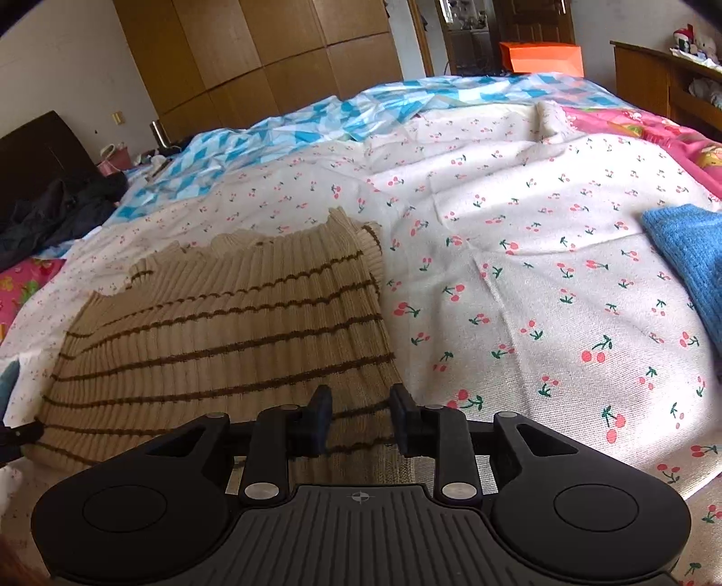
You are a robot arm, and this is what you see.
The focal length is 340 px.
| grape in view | False |
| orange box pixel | <541, 57> |
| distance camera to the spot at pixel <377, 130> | 56.0cm |
